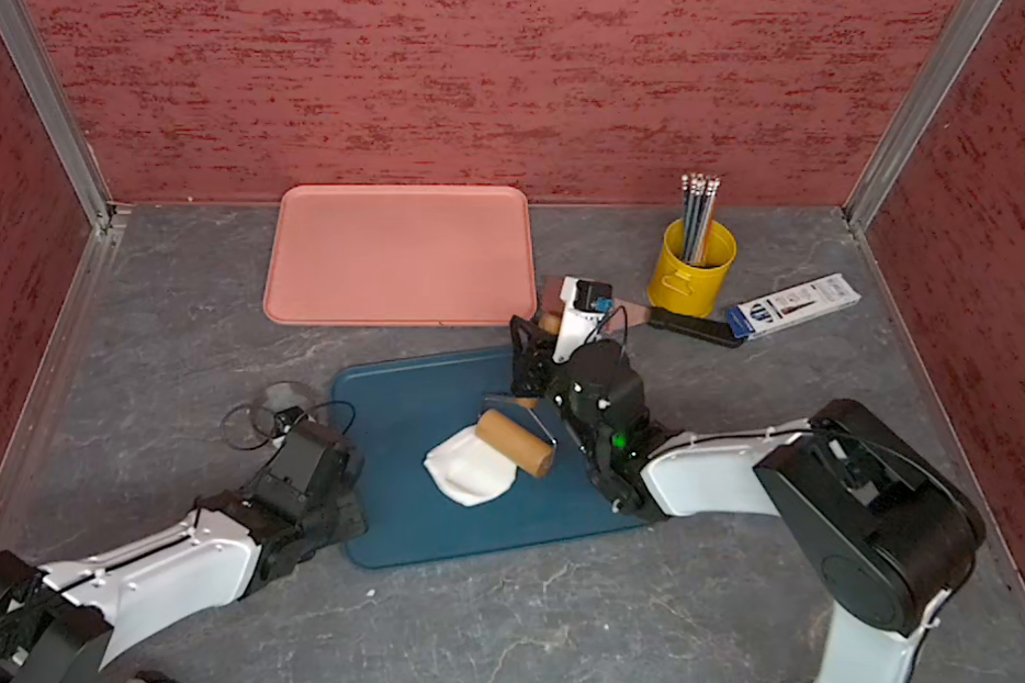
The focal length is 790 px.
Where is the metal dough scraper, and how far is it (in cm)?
(722, 329), 107.9 cm
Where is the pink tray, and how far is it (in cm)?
(338, 254), 117.9 cm
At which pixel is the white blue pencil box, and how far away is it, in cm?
(765, 314), 109.6 cm
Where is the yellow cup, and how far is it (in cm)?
(680, 288), 104.2 cm
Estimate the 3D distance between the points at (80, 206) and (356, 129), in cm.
45.2
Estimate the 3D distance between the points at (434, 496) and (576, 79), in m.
0.58
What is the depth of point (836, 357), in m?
1.07
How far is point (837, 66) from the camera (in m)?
1.07
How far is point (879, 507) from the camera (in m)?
0.53
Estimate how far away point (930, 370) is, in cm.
110.4
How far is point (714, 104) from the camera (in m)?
1.12
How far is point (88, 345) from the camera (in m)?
1.09
